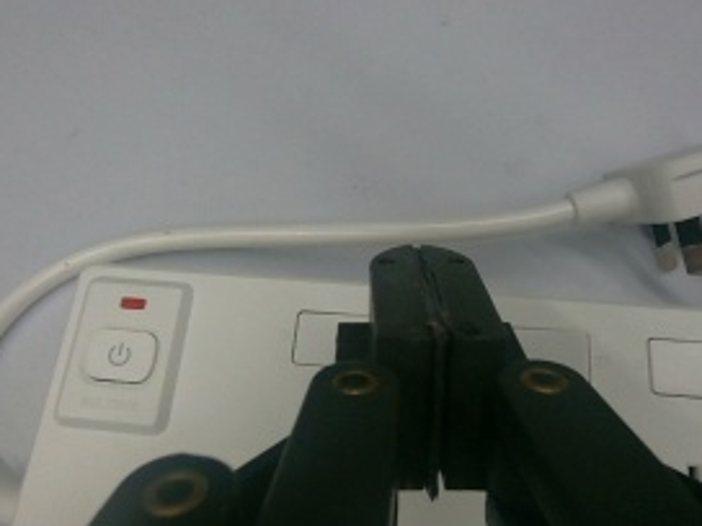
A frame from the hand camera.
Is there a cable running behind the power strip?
Yes, a cable runs behind the power strip.

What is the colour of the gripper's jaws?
Black

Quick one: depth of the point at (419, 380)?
3.1 inches

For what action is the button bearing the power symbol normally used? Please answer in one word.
Switching

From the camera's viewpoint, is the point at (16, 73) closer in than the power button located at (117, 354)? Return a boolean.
False

